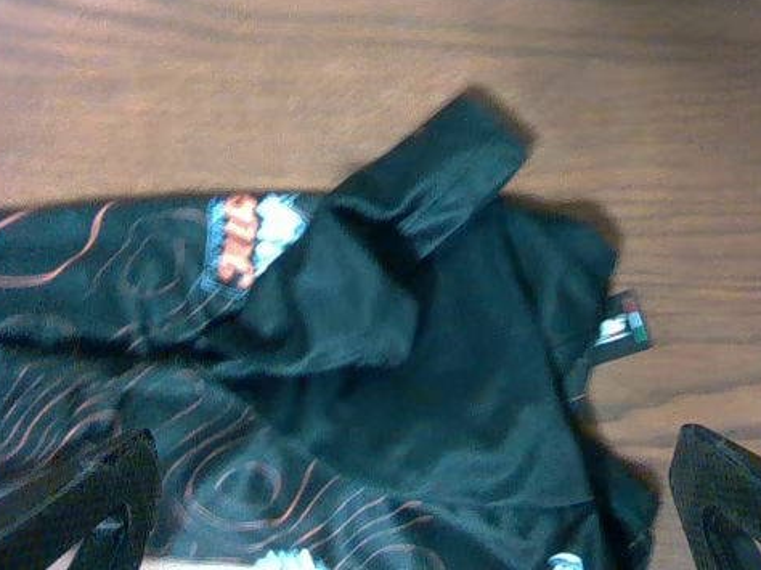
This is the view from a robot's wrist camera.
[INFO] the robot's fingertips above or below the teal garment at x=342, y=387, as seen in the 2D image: below
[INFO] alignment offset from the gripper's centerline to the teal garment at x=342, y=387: left by 34 millimeters / down by 82 millimeters
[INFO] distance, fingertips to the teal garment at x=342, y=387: 162 millimeters
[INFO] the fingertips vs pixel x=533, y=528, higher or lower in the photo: higher
